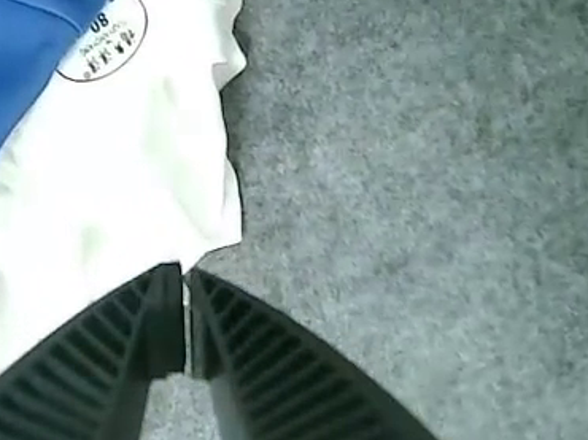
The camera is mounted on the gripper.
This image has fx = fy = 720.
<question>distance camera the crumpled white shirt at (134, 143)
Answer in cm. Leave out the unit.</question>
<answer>20.4</answer>
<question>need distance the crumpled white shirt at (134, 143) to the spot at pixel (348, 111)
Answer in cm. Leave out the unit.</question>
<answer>7.0</answer>
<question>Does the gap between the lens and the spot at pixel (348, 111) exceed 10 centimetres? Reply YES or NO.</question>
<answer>YES.</answer>
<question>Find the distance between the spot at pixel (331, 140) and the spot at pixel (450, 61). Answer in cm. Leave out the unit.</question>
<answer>4.4</answer>
